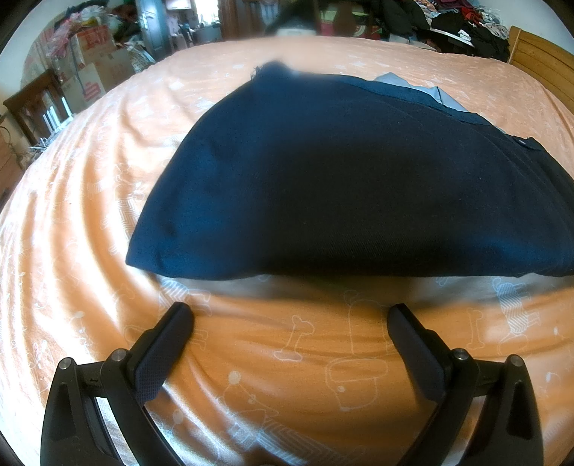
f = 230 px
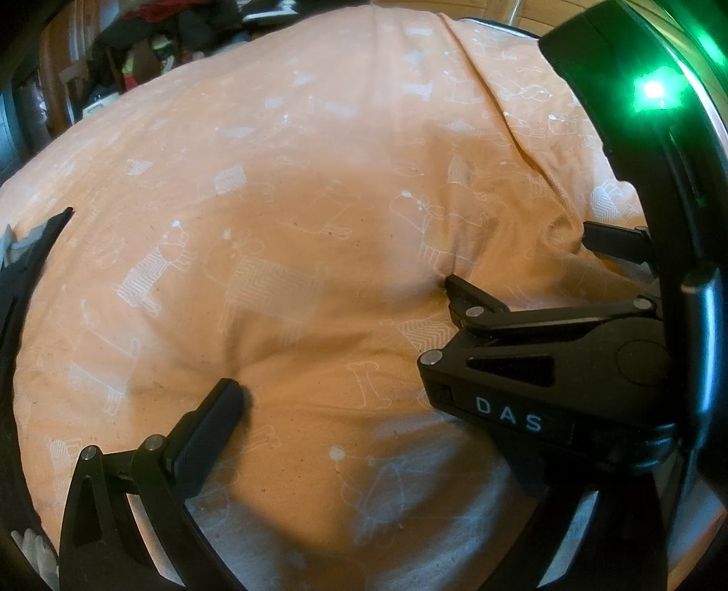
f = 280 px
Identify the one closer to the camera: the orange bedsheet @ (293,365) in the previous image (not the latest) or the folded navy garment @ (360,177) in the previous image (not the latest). orange bedsheet
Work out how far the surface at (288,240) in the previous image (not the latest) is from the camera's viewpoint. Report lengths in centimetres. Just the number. 9.8
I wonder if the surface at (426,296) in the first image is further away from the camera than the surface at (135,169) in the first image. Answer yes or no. no
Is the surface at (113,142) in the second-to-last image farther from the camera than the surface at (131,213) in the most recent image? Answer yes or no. yes
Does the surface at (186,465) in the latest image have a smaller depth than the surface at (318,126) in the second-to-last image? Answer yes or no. yes
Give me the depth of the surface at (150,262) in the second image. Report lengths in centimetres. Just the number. 10.7
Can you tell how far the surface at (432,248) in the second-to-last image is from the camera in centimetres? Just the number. 8.9
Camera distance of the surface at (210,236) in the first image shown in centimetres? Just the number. 10.5
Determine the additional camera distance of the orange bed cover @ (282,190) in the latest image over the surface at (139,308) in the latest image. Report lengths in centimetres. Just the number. 4.2
